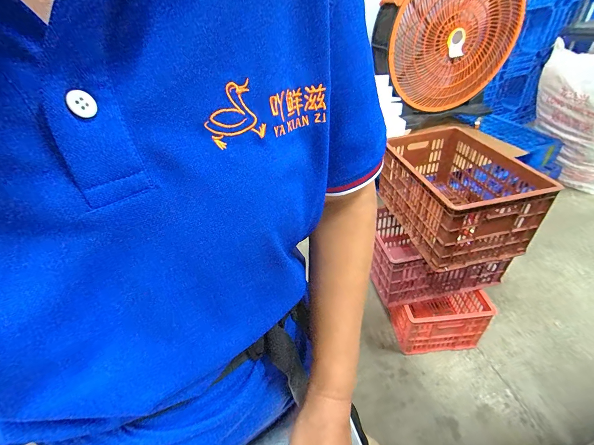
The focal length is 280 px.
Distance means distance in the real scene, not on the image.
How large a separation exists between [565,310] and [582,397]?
344mm

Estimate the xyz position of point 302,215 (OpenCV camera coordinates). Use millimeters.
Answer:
(5, -6, 238)

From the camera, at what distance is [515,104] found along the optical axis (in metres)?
2.131

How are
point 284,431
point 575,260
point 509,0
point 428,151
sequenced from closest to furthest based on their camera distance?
point 284,431, point 428,151, point 575,260, point 509,0

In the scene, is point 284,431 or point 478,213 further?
point 478,213

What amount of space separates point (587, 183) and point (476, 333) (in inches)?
52.65

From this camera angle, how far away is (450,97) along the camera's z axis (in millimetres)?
1764

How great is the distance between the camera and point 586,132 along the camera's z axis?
1492 mm

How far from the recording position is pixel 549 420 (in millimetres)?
899

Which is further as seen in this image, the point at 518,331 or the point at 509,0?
the point at 509,0

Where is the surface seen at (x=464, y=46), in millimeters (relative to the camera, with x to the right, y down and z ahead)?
(989, -1038, 1664)

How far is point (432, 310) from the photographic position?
1228 mm

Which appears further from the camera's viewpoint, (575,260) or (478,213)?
(575,260)

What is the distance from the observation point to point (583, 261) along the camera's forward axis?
1369 mm

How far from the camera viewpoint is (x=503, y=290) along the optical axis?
1.223 m

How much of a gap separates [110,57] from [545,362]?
146.5 centimetres

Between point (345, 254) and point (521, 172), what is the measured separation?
0.796 meters

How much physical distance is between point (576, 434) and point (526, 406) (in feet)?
0.414

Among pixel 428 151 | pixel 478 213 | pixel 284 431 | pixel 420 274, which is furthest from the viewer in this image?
pixel 428 151

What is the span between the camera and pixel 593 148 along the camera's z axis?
1.514 m

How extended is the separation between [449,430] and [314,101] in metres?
1.148

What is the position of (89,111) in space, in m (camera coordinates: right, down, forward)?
(-0.088, -0.047, 0.119)

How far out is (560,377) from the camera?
0.995 metres
